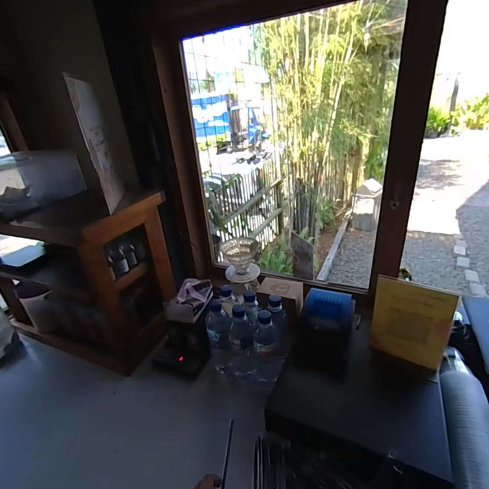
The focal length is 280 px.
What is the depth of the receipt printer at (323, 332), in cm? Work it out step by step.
Opposite edges: (334, 291), (318, 370)
Real size ≈ 20.4 cm
Apparent size = √((334 - 318)² + (370 - 291)²) = 81 px
Distance = focal length · real size / apparent size = 280 · 20.4 / 81 = 70.5 cm
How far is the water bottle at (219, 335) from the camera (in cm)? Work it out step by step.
Opposite edges: (218, 299), (218, 371)
Real size ≈ 19.0 cm
Apparent size = 371 - 299 = 72 px
Distance = focal length · real size / apparent size = 280 · 19.0 / 72 = 73.9 cm
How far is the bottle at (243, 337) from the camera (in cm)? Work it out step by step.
Opposite edges: (241, 304), (241, 378)
Real size ≈ 18.9 cm
Apparent size = 378 - 304 = 74 px
Distance = focal length · real size / apparent size = 280 · 18.9 / 74 = 71.5 cm
